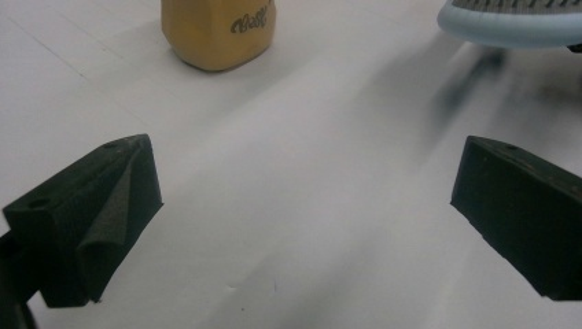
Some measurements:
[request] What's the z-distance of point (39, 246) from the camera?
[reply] Its depth is about 0.055 m.
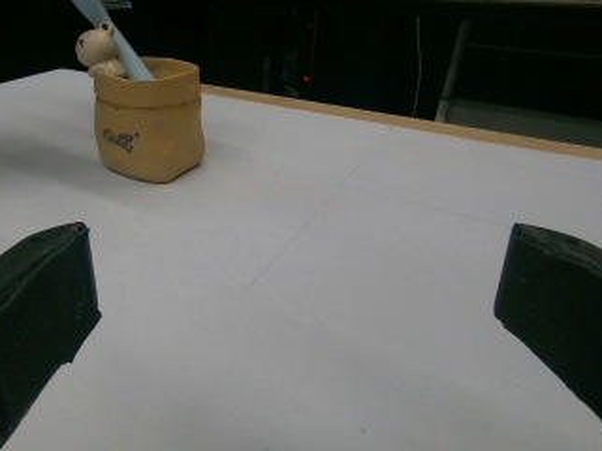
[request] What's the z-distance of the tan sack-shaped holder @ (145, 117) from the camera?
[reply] Its depth is about 0.271 m.
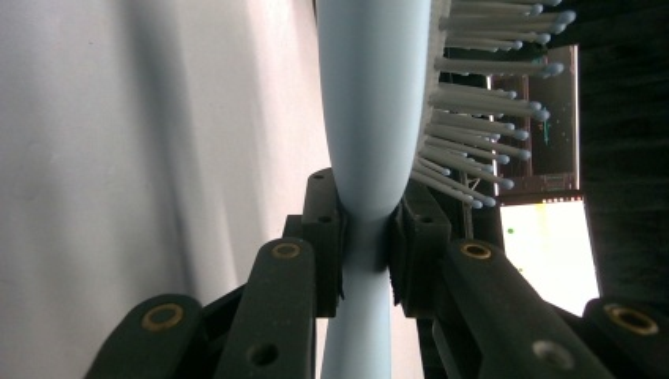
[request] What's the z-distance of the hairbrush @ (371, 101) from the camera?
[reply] Its depth is about 0.068 m.
